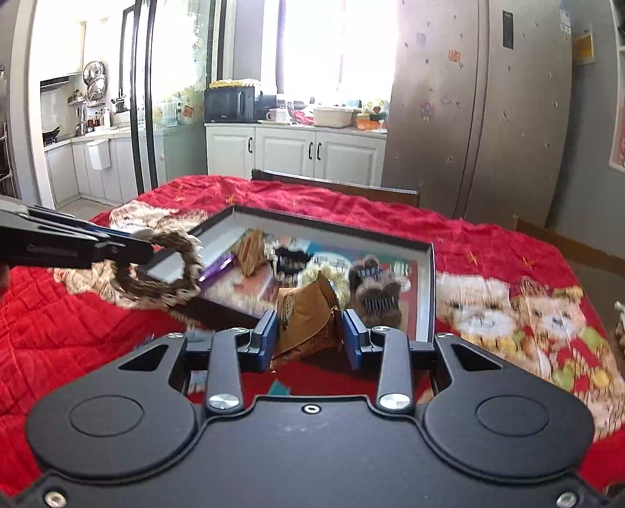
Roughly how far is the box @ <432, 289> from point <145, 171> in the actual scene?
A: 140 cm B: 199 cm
B
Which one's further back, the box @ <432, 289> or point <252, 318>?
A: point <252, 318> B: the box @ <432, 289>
B
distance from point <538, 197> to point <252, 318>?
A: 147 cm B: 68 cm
A
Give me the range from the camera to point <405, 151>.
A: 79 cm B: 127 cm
B
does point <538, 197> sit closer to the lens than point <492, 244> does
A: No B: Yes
A
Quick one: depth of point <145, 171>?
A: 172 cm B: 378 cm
A
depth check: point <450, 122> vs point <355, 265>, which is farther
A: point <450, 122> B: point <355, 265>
A
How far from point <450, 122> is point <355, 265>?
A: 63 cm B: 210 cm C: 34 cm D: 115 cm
D
